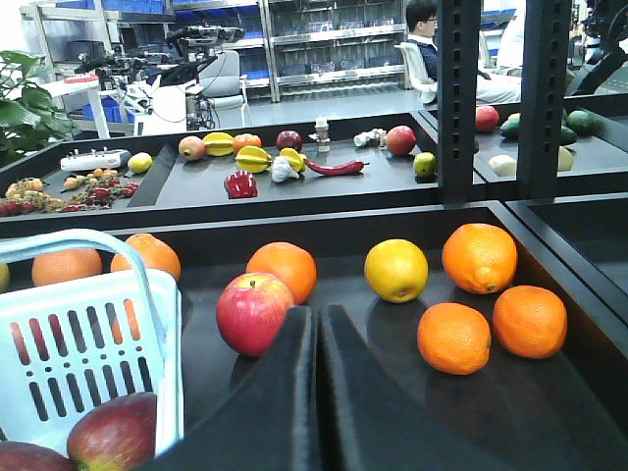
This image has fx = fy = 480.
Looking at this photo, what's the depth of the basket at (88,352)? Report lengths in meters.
0.475 m

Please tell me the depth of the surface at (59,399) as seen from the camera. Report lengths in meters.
0.487 m

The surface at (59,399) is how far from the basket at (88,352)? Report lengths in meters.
0.062 m

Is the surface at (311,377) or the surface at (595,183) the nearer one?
The surface at (311,377)

